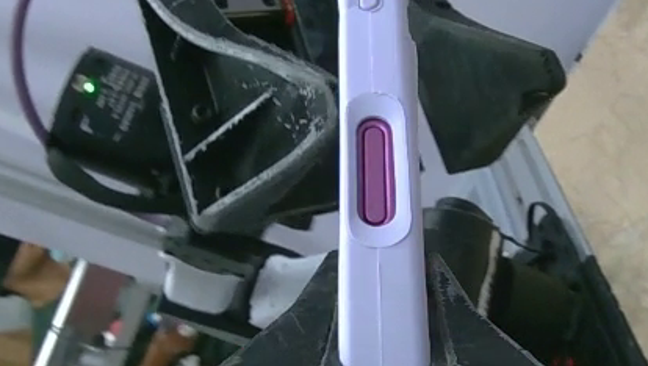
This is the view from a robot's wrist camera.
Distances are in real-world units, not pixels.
<question>Please give distance of the spot at (154, 179) from the spot at (229, 57).</question>
<answer>12.1cm.</answer>
<question>Tell me whether the spot at (154, 179) is closer to the camera than the spot at (7, 186). (Y/N)</question>
<answer>Y.</answer>
<question>How far is the spot at (163, 96) from the spot at (168, 182)?</question>
<answer>9.6cm.</answer>
<question>Which is closer: the spot at (104, 102), the spot at (229, 57)?</question>
<answer>The spot at (229, 57).</answer>
<question>The spot at (576, 89) — depth?</question>
<answer>59.0cm.</answer>
